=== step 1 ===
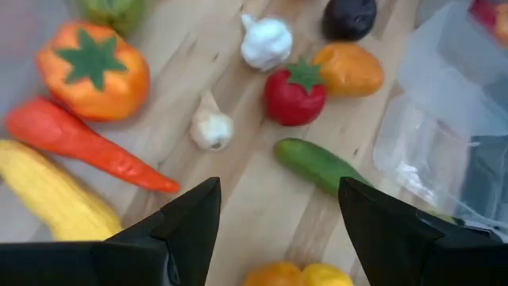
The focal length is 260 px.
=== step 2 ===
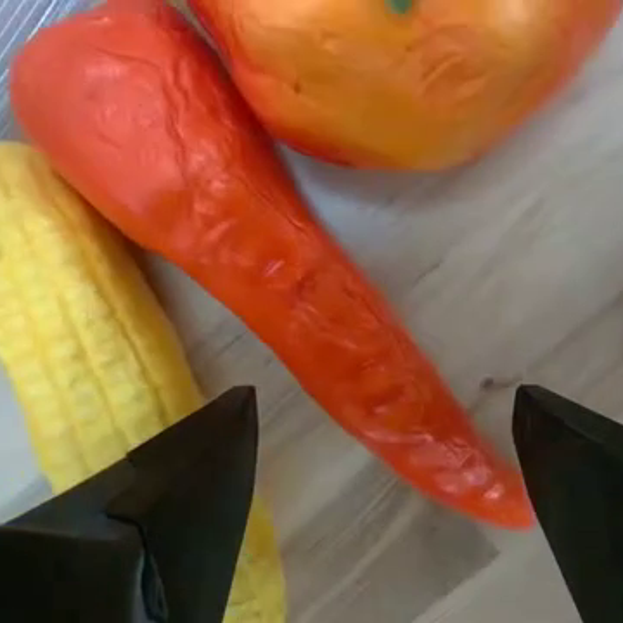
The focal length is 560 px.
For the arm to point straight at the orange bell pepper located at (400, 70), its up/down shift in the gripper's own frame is 2.4 in up.
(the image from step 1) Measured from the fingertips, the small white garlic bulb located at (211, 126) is 5.9 in away.
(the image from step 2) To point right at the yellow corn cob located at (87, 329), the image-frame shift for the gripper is up.
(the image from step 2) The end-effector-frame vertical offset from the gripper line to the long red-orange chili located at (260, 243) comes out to 1.3 in up.
